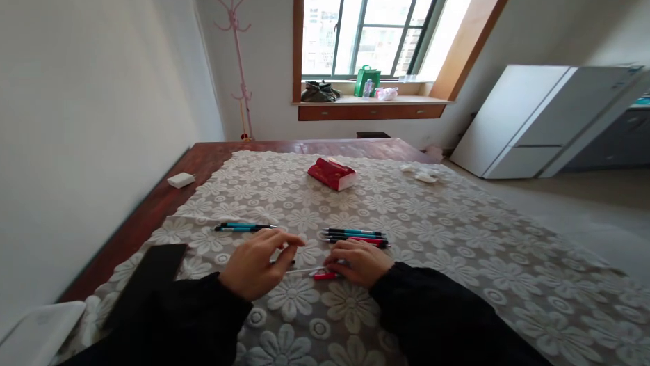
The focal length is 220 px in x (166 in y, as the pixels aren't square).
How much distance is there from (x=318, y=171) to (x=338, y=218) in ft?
0.686

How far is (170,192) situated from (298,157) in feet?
1.513

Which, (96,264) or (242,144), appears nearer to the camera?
(96,264)

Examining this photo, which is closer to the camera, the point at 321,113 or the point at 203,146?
the point at 203,146

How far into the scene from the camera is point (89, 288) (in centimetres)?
34.2

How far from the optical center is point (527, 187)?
6.558ft

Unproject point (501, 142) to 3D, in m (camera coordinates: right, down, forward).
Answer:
(1.383, -0.440, 1.888)

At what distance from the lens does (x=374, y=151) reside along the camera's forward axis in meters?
0.948

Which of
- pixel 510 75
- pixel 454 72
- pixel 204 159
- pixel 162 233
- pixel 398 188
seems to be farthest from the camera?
pixel 454 72

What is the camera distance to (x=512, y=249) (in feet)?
1.694

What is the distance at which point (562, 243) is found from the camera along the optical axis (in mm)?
554

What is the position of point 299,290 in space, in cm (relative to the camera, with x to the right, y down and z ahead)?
(-4.5, 23.9, 38.2)

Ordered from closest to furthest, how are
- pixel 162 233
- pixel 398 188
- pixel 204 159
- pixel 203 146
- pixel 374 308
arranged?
1. pixel 374 308
2. pixel 162 233
3. pixel 398 188
4. pixel 204 159
5. pixel 203 146

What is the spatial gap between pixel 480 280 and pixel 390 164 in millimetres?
506

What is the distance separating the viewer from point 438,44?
2.091 metres

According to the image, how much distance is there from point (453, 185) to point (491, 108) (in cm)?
162.2

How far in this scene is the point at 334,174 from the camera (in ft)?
2.062

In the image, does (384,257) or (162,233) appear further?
(162,233)

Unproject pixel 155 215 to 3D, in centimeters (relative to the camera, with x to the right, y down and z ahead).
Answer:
(-43.4, 10.9, 50.5)

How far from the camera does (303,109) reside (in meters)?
1.848

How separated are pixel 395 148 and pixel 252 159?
61.4 centimetres

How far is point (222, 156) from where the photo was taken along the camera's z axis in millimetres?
804

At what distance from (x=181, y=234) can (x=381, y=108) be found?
196.6 centimetres
